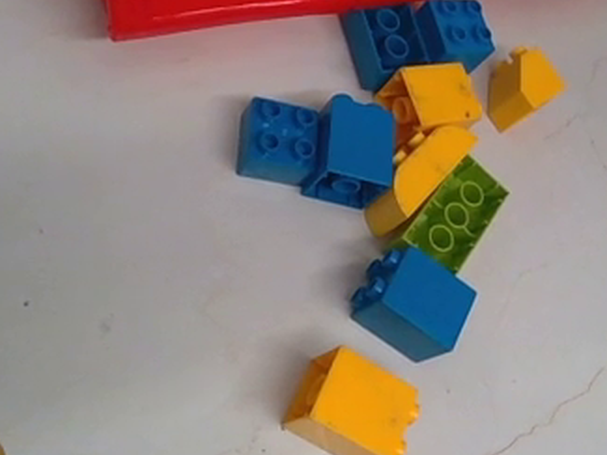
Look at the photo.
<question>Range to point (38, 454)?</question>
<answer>0.271 meters or so.</answer>
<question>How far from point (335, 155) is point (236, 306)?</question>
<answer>It comes to 0.077 meters.</answer>
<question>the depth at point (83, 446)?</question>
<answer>About 0.277 meters from the camera.</answer>
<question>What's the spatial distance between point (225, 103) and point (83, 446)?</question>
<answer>The distance is about 0.159 meters.</answer>
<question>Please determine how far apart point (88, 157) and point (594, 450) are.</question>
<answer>Estimated: 0.275 meters.</answer>
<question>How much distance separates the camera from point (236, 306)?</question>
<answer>Roughly 0.314 meters from the viewpoint.</answer>
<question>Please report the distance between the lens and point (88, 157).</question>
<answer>Around 0.312 meters.</answer>
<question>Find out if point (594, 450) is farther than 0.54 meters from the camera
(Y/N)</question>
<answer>N</answer>
